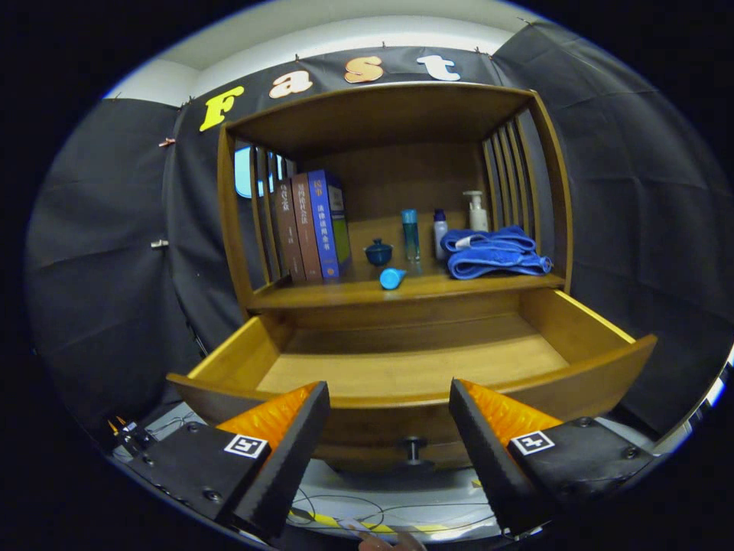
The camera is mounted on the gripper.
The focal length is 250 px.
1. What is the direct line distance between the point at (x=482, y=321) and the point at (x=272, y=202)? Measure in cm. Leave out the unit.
53.4
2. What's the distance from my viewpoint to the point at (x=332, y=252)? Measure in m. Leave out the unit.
0.535
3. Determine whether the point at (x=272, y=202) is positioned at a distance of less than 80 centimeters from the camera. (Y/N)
Y.
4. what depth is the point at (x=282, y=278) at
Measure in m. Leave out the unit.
0.522
